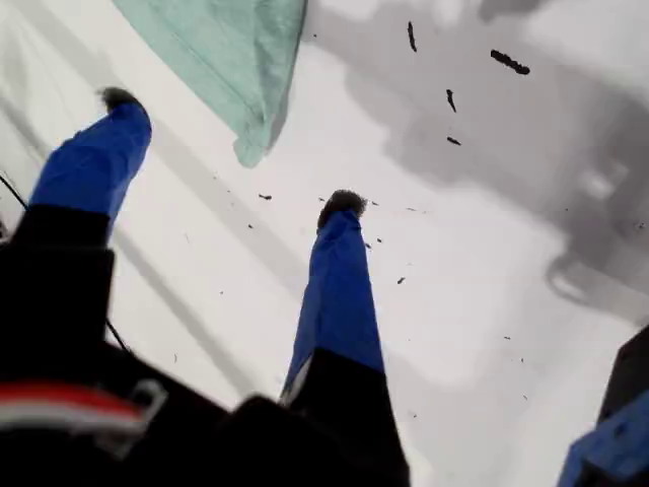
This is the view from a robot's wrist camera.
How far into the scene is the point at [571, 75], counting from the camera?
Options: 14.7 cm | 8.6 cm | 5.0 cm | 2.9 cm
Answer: 14.7 cm
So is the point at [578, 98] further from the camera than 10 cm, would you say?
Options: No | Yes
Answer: Yes
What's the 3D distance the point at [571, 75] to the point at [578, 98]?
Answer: 0.7 cm
